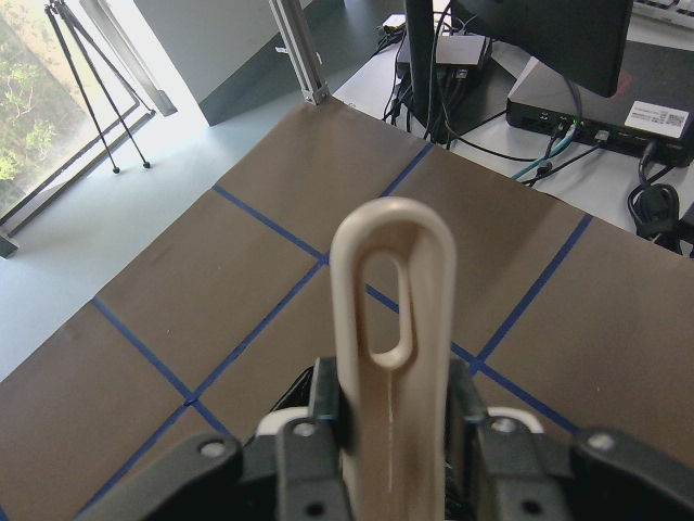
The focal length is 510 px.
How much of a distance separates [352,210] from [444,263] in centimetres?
56.8

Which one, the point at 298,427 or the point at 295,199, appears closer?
the point at 298,427

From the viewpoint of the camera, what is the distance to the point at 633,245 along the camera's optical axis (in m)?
0.578

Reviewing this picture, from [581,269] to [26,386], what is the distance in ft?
2.329

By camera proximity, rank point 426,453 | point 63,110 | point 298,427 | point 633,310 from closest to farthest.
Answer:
point 298,427, point 426,453, point 633,310, point 63,110

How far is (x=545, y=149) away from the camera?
2.474 feet

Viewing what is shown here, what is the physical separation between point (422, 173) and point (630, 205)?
0.908 feet

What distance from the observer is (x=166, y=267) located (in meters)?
0.710

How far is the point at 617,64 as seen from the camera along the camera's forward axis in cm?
55.6

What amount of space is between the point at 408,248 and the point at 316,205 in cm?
58.2

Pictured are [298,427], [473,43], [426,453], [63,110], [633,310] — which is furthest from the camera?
[63,110]

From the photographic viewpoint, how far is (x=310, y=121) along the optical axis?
0.795m

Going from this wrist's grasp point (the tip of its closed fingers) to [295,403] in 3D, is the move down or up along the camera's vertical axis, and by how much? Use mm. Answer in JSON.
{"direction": "down", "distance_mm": 96}

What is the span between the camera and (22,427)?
631mm

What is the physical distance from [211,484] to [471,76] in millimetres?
836

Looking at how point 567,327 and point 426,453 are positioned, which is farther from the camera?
point 567,327

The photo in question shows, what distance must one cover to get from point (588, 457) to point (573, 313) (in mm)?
492

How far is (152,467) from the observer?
97 mm

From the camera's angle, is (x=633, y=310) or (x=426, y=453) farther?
(x=633, y=310)

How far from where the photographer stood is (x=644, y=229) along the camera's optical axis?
2.092ft

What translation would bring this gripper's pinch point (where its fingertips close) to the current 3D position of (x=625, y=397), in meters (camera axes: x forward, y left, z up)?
(0.342, -0.255, -0.099)

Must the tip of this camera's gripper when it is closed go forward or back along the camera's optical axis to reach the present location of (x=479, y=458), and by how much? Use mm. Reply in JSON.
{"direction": "back", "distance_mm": 55}

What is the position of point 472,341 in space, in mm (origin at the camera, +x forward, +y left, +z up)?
(563, -129, -91)

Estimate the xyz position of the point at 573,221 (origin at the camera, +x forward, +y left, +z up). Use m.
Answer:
(0.610, -0.261, 0.045)

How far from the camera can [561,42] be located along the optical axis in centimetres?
61.0

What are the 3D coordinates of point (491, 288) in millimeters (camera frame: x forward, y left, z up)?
(590, -158, -34)

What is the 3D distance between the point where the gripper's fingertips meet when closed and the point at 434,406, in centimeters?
2.0
